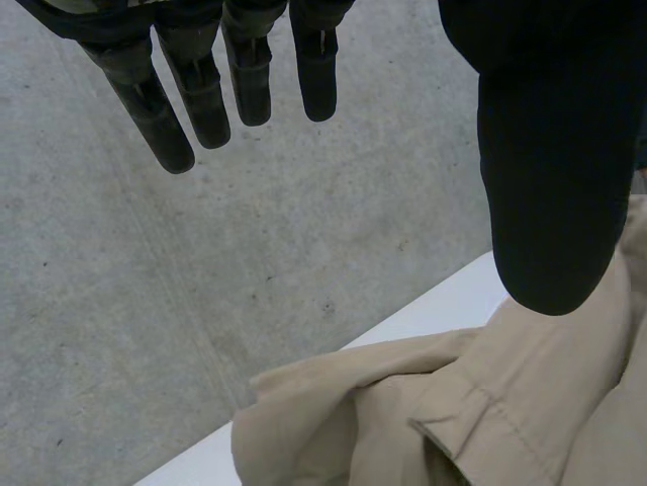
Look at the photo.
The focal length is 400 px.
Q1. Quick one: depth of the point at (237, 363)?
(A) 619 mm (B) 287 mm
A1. A

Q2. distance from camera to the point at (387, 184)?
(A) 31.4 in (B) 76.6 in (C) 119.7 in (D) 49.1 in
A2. A

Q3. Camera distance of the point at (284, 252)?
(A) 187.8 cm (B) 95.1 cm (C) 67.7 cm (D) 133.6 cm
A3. C

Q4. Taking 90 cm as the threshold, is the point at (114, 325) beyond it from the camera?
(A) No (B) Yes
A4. A

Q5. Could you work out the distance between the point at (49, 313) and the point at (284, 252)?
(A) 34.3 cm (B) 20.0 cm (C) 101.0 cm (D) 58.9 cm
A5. A

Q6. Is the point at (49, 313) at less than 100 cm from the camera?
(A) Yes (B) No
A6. A

